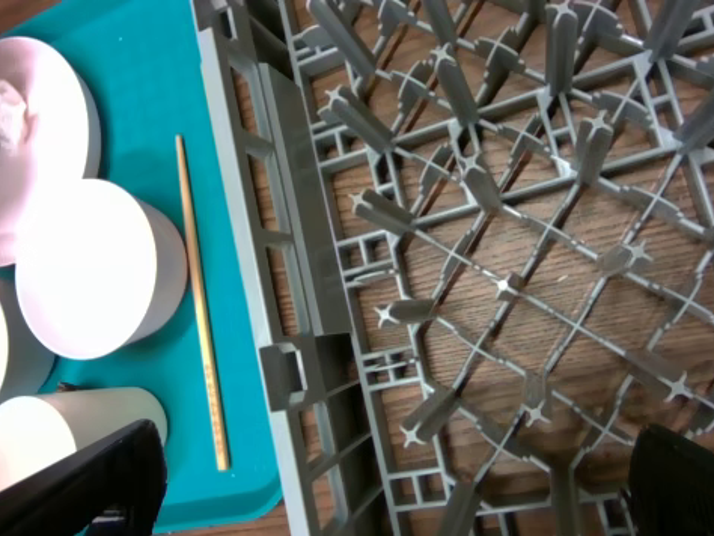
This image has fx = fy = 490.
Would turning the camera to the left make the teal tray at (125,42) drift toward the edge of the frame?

no

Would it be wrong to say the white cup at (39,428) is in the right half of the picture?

yes

